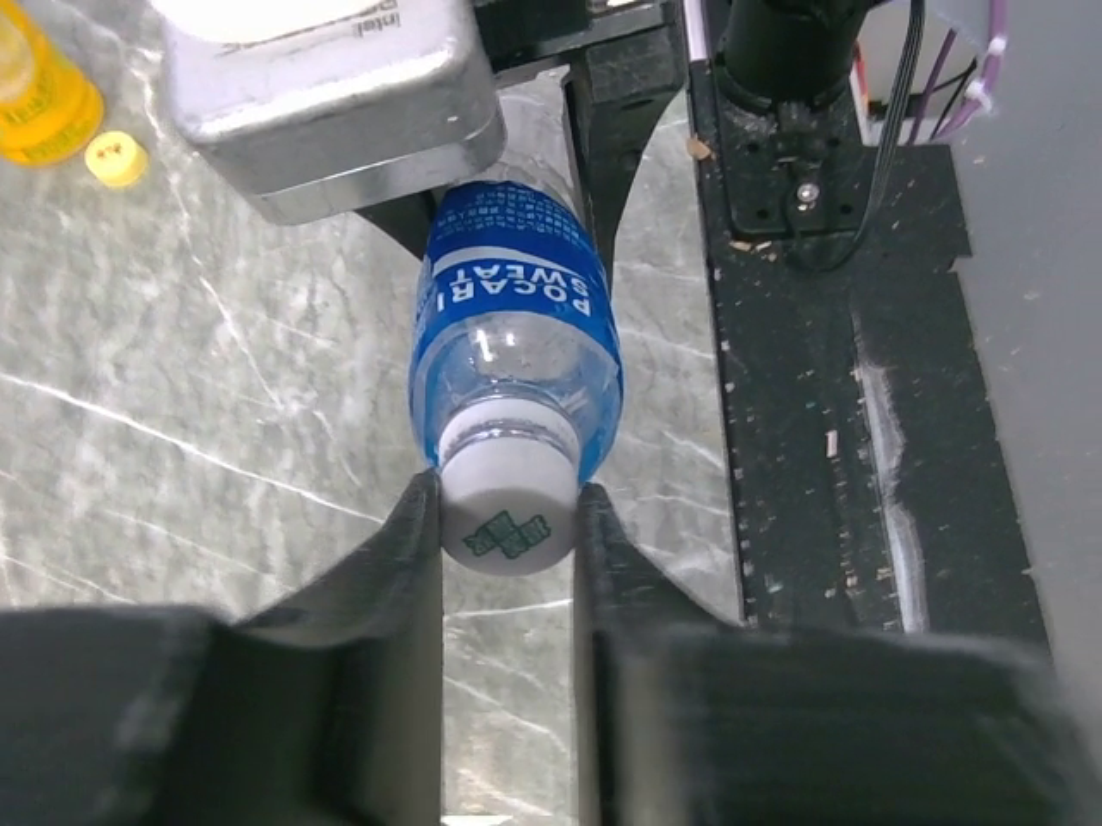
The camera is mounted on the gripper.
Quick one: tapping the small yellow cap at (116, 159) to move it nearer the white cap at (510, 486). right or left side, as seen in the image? left
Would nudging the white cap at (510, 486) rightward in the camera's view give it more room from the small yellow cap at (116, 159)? yes
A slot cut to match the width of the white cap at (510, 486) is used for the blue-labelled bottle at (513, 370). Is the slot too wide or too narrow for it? too narrow
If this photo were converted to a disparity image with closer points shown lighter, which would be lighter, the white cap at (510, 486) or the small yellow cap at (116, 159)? the white cap
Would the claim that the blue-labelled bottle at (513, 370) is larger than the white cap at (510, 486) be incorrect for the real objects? no
